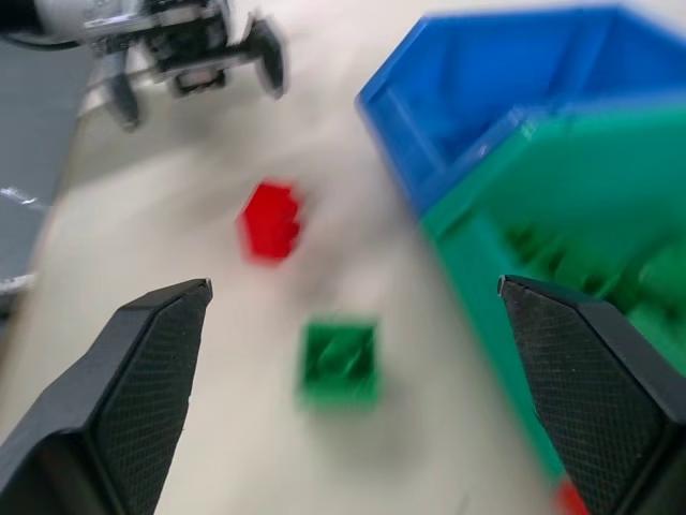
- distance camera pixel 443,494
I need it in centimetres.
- approx. 15.8 cm
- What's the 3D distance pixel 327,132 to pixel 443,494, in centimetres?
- approx. 25.0 cm
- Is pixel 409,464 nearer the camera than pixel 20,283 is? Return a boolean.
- true
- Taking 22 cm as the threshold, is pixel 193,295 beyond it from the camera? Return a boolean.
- false
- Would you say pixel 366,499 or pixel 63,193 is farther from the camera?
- pixel 63,193
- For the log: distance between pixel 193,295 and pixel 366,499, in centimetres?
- approx. 11.6 cm
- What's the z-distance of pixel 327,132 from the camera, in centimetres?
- approx. 32.2 cm
